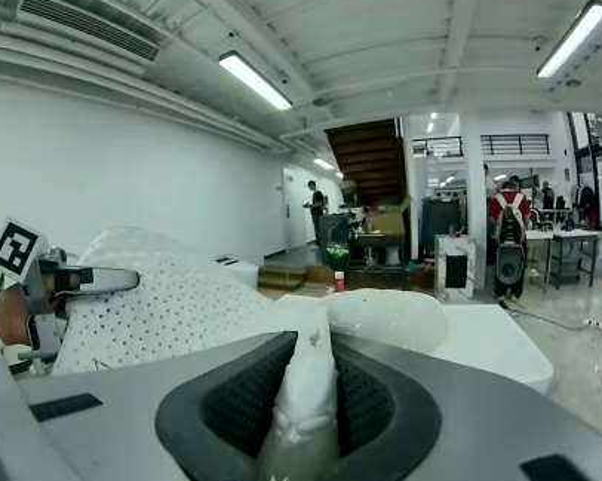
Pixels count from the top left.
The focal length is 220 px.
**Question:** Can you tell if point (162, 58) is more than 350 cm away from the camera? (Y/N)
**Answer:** N

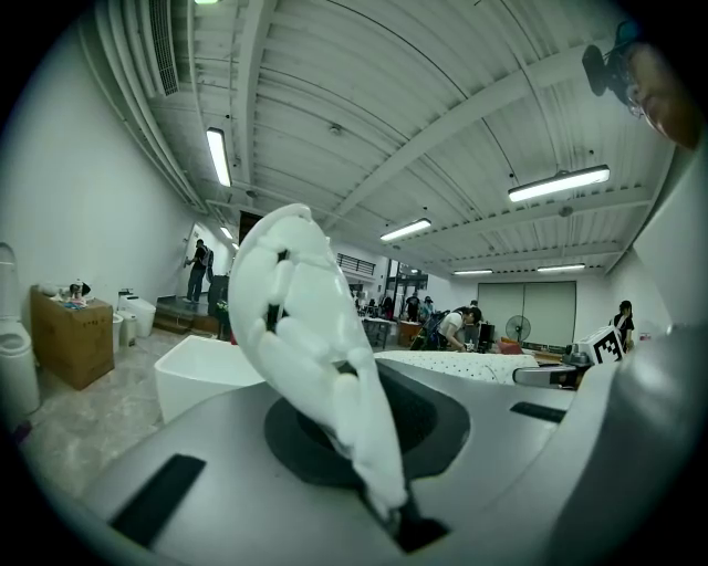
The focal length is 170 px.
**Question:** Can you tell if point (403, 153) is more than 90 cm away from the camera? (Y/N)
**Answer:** Y

